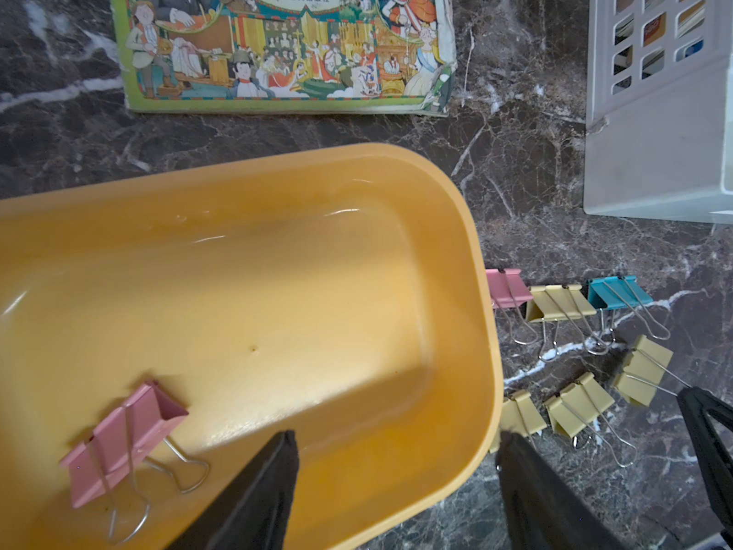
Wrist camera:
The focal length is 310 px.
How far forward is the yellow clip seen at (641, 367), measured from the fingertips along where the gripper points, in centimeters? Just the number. 14.7
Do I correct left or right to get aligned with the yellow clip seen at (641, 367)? right
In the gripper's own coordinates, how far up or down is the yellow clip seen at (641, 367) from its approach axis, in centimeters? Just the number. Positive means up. -10.6
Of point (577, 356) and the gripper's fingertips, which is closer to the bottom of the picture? the gripper's fingertips
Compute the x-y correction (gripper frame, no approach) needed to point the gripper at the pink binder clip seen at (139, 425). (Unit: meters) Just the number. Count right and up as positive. -0.125, -0.041
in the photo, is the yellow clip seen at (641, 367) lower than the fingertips no
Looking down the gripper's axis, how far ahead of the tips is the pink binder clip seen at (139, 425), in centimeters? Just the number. 4.0
